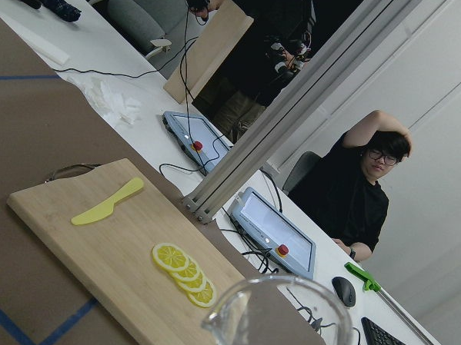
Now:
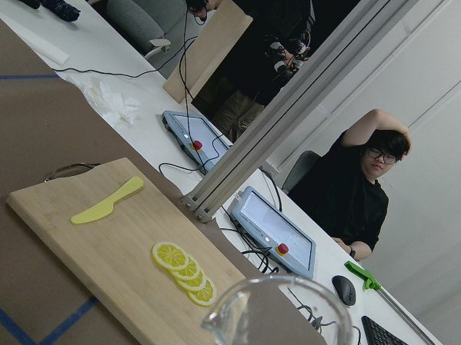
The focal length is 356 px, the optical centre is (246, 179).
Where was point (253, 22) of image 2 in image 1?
[254, 23]
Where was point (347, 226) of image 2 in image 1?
[347, 227]
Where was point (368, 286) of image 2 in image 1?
[368, 287]
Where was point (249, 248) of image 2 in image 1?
[249, 249]
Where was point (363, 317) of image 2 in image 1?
[363, 319]
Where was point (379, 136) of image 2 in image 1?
[379, 137]
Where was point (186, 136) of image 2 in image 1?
[187, 136]
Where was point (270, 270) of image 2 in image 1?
[270, 271]
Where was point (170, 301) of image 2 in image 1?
[170, 302]
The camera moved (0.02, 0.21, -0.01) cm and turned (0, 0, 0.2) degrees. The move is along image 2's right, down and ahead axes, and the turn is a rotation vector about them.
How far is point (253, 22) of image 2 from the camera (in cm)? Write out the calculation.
In image 1: (254, 23)
Lens distortion: small
Without the rotation = (254, 23) rotated by (0, 0, -0.2) degrees = (253, 23)
Disparity in y = 23 - 22 = 1 px, too small to triangulate
Estimated depth: about 134.7 cm
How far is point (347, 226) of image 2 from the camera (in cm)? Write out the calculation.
In image 1: (347, 227)
Lens distortion: small
Without the rotation = (347, 227) rotated by (0, 0, -0.2) degrees = (347, 227)
Disparity in y = 227 - 226 = 1 px, too small to triangulate
Estimated depth: about 166.5 cm
